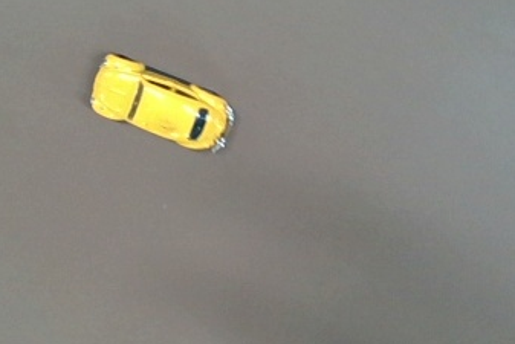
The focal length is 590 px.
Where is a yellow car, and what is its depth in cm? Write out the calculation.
Pixel: (135, 94)
Endpoints: (95, 79), (228, 129)
Size in pixels = √((228 - 95)² + (129 - 79)²) = 142 px
Real size ≈ 10.8 cm
Distance from the camera = focal length × real size / size in pixels = 590 × 10.8 / 142 = 44.9 cm
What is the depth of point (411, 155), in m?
0.47
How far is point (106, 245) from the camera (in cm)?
50.9
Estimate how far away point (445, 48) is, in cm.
43.9
